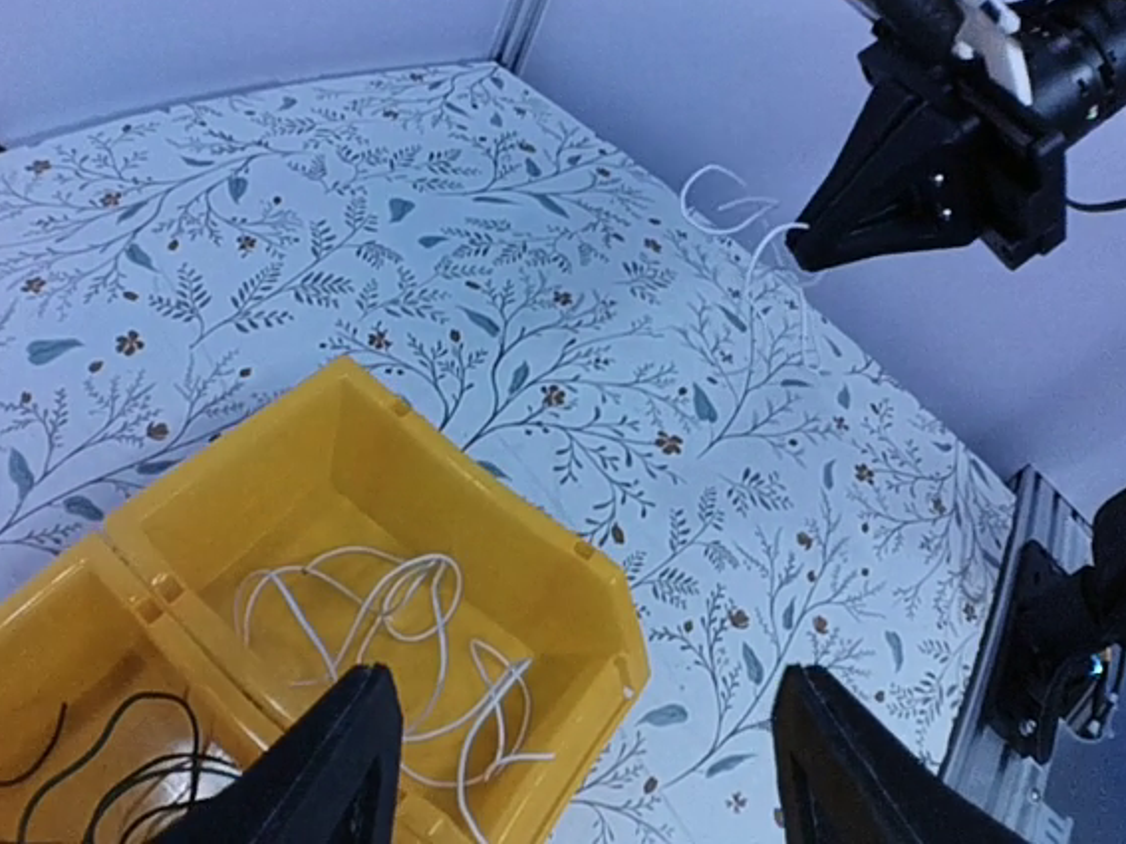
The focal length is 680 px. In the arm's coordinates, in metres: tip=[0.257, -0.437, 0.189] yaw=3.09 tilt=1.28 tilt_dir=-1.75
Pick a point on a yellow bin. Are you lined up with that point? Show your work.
Yellow bin: at (338, 465)
Where the gripper would land if it went straight down: (402, 815)
Gap right in the image ≈ -0.052 m
Gap up in the image ≈ 0.140 m
Image right, in the arm's axes = (cos(yaw), sin(yaw)) = (cos(3.09), sin(3.09)) = (-0.999, 0.052)
Image up, in the arm's axes = (-sin(yaw), cos(yaw)) = (-0.052, -0.999)
Move = gap right * image right + gap up * image up = -0.052 * (-0.999, 0.052) + 0.140 * (-0.052, -0.999) = (0.045, -0.143) m
Target = tip + move = (0.257, -0.437) + (0.045, -0.143) = (0.302, -0.580) m
Distance to move = sqrt(0.045^2 + (-0.143)^2) = 0.150 m
Lined up (within 0.02 m)? 0.150 >= 0.02, so no
